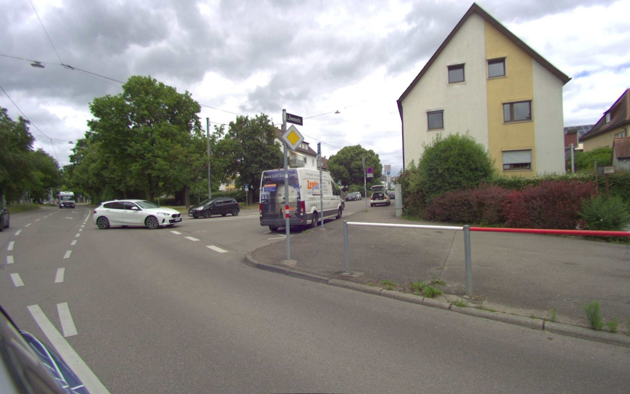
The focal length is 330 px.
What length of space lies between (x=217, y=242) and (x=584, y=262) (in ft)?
34.8

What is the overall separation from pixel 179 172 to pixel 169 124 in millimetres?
8883

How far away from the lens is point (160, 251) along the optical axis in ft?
34.8

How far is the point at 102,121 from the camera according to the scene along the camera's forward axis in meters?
35.0

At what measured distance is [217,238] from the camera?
539 inches

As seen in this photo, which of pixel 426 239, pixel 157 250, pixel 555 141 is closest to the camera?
pixel 426 239

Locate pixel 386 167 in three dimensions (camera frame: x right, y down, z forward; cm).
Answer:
(830, -301, 3583)

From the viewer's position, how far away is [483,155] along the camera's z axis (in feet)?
42.5

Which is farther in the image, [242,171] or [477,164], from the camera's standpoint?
[242,171]

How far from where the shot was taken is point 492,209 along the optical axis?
444 inches

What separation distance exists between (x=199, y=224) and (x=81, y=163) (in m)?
74.9

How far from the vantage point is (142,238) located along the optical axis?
1489cm

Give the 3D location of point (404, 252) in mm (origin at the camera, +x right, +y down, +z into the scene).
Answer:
(2313, 1344, 8027)

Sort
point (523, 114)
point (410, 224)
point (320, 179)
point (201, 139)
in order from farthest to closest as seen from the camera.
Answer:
point (201, 139) > point (523, 114) > point (410, 224) > point (320, 179)

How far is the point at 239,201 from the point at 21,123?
31267mm

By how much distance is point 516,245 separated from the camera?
26.6 ft

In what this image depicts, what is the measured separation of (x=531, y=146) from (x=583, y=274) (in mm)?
16259

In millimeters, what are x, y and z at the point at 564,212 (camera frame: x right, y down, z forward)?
(7191, 457, 9239)

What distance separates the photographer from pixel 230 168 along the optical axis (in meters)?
42.2

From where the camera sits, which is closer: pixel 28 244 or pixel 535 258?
pixel 535 258

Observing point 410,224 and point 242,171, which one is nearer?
point 410,224

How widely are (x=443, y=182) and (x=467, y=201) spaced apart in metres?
1.41

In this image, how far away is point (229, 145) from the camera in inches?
1452
